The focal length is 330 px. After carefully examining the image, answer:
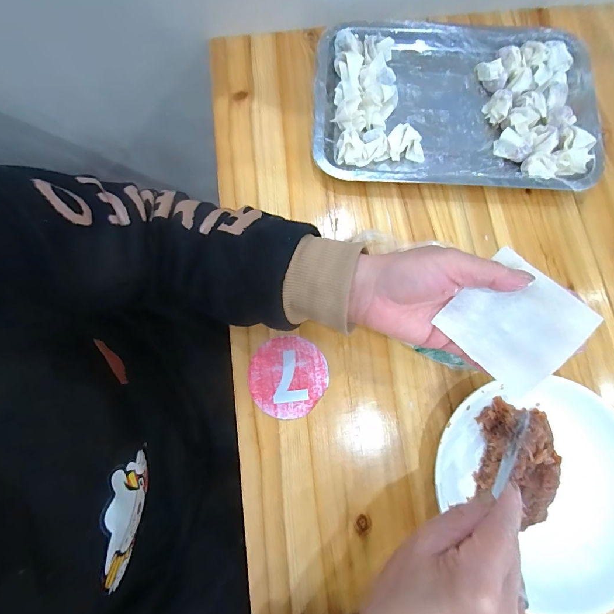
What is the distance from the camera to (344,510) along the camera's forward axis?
29.1 cm

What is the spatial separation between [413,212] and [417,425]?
0.705ft

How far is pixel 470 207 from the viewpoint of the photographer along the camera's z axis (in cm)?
34.6

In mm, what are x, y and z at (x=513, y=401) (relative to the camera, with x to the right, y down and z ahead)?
(187, 85, 292)

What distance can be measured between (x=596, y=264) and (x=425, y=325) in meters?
0.230

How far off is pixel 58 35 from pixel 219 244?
15.44 inches

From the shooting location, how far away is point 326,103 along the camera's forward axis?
356mm

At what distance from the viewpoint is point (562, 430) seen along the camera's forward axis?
0.935 ft

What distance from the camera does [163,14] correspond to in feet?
1.303

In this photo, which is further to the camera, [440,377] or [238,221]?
[440,377]

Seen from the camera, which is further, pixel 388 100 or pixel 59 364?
pixel 388 100

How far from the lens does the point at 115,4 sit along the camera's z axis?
380 millimetres

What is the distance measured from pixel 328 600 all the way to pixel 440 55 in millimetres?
561

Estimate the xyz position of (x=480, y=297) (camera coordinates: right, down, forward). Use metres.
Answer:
(0.127, -0.007, 0.237)

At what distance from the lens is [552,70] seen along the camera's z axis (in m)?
0.349

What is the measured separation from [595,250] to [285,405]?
35.4 cm

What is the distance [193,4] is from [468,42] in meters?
0.326

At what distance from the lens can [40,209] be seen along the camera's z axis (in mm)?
200

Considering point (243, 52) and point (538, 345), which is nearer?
point (538, 345)

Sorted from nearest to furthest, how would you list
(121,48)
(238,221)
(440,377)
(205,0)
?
1. (238,221)
2. (440,377)
3. (205,0)
4. (121,48)

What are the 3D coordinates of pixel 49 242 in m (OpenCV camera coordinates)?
(-0.157, -0.040, 0.209)

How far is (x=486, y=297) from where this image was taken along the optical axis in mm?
236

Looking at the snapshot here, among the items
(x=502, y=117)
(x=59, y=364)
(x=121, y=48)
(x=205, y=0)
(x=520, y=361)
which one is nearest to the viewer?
(x=59, y=364)
